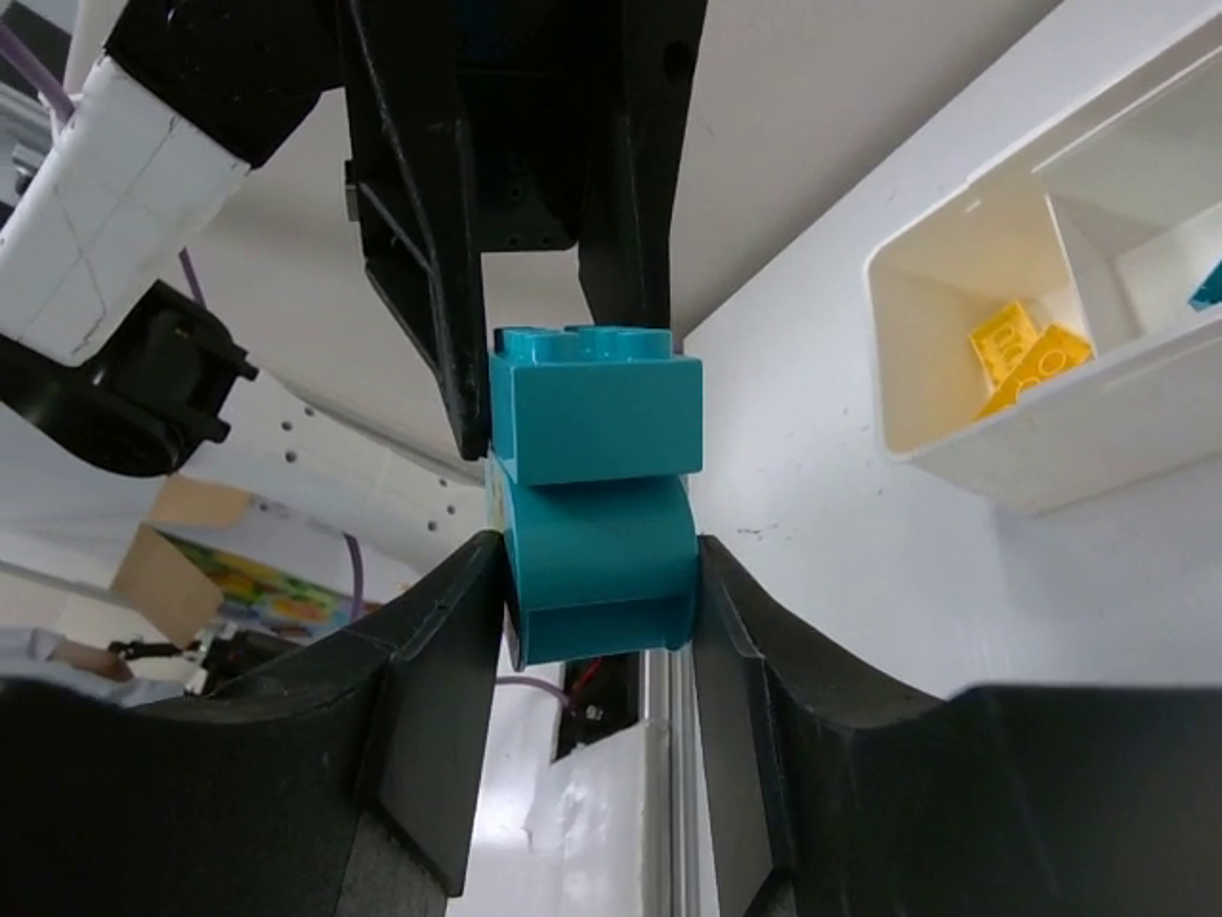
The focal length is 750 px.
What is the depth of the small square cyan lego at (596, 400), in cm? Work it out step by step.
True span ≈ 2.6 cm
Edge pixels: (595, 327), (599, 480)
Apparent span = √((599 - 595)² + (480 - 327)²) = 153 px
Distance from the camera = focal length × true span / apparent span = 750 × 2.6 / 153 = 12.7 cm
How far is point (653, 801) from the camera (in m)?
0.494
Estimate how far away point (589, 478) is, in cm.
12.1
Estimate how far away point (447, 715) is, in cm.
9.4
